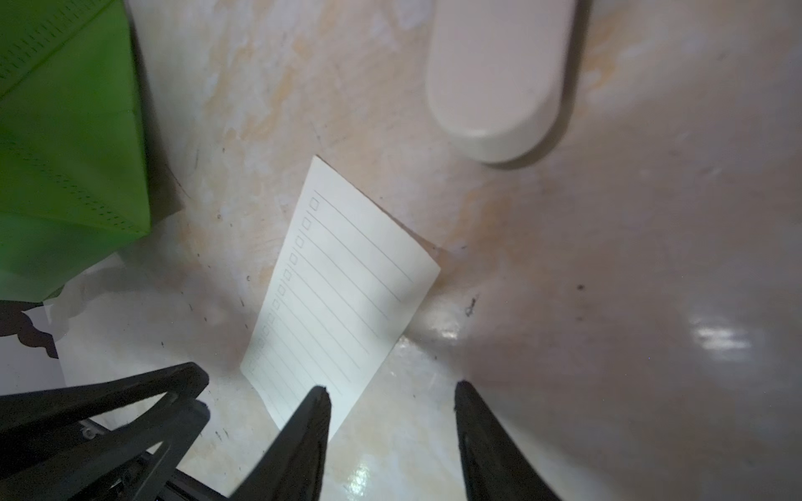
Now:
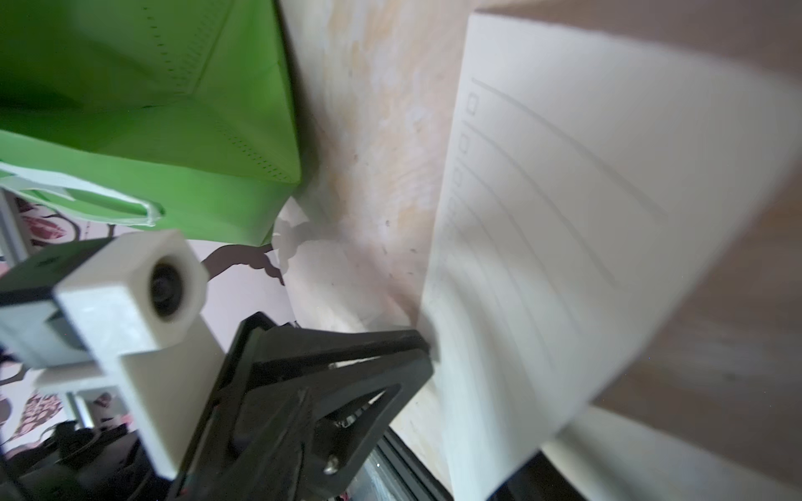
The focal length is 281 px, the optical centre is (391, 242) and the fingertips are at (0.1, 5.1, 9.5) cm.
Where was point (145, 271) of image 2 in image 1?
out of view
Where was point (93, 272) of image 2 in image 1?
out of view
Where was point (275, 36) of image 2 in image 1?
[131, 84]
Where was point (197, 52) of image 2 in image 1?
[6, 67]
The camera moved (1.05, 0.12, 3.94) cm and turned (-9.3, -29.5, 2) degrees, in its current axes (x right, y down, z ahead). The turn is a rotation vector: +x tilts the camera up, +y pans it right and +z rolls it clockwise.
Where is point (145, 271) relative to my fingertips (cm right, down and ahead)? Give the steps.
In image 1: out of view, so can't triangulate
Depth by eye ≈ 8.9 cm
Right of the camera = (x - centre x) · depth / focal length = (145 - 391) · 8.9 / 281 = -7.8 cm
Down from the camera = (y - centre y) · depth / focal length = (271 - 242) · 8.9 / 281 = 0.9 cm
From the fingertips = (right, down, depth) - fingertips = (-7.8, 0.9, 8.9) - (0.1, 5.1, 9.5) = (-7.9, -4.2, -0.6) cm
Is that point where the fingertips would close? no
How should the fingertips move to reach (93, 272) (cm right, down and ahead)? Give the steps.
In image 1: out of view, so can't triangulate
Depth by eye ≈ 8.2 cm
Right of the camera = (x - centre x) · depth / focal length = (93 - 391) · 8.2 / 281 = -8.7 cm
Down from the camera = (y - centre y) · depth / focal length = (272 - 242) · 8.2 / 281 = 0.9 cm
From the fingertips = (right, down, depth) - fingertips = (-8.7, 0.9, 8.2) - (0.1, 5.1, 9.5) = (-8.8, -4.2, -1.3) cm
Is that point where the fingertips would close? no
